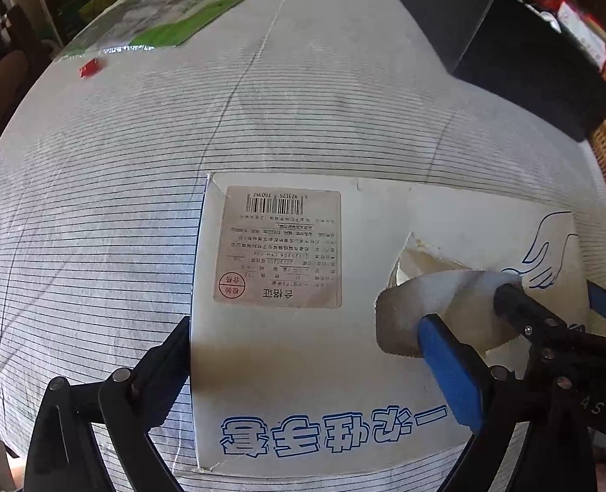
The distance between the camera and the glove box @ (313, 353) comes out to 99 millimetres.
The estimated depth of the protruding glove @ (443, 310) from the camera is 109 millimetres.
The camera sees the striped tablecloth @ (140, 136) at a depth of 191 millimetres.
In the real scene, the protruding glove @ (443, 310) and the striped tablecloth @ (140, 136) are separated by 260 millimetres, point to point.
The Euclidean distance from pixel (302, 390) to the glove box @ (313, 353) measures 16 millimetres.
From the lens, pixel (319, 278) is about 109 millimetres away.
Pixel (310, 188) has a depth from the camera of 122 millimetres.
In this image, the depth of pixel (304, 235) is roughly 114 millimetres.
